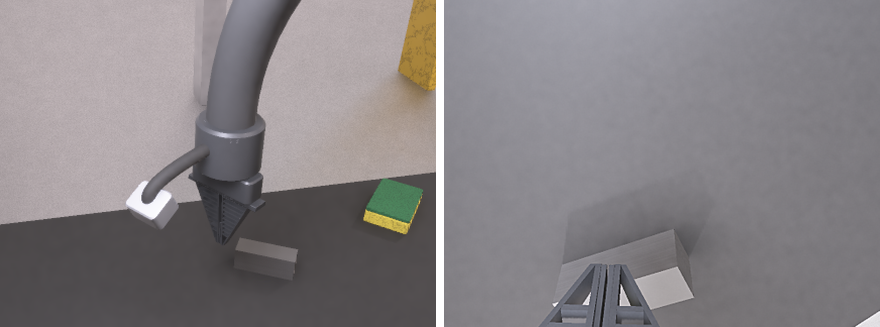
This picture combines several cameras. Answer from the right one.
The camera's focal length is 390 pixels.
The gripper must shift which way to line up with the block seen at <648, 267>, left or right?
Right, I think.

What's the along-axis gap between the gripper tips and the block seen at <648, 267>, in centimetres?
Roughly 7.8 cm.

